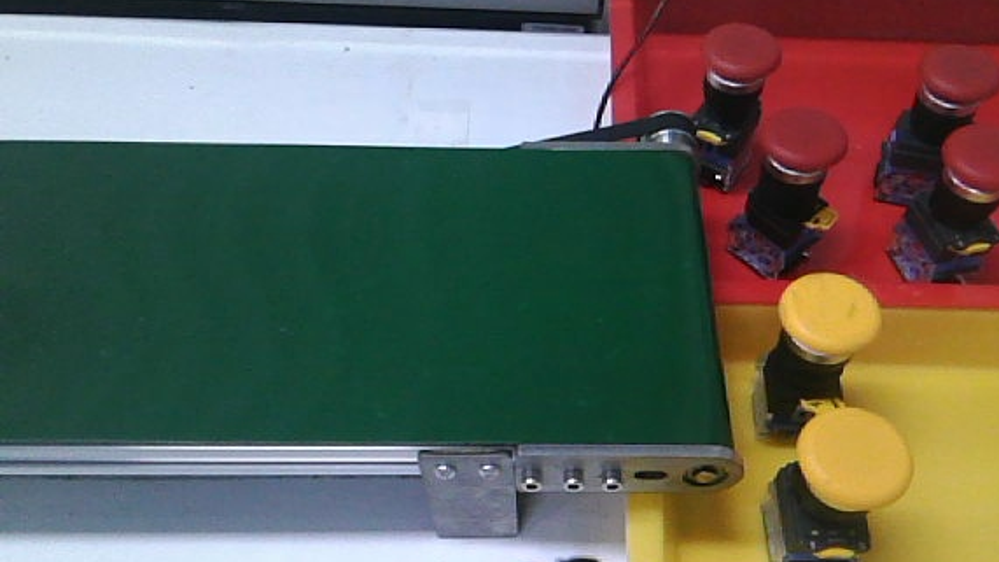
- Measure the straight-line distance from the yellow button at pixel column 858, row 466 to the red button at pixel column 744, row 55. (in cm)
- It's about 21.8 centimetres.
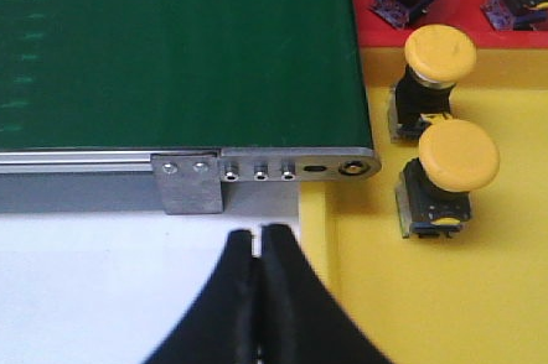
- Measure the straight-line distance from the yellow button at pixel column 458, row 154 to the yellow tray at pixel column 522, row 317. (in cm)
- It's about 10.5 centimetres.
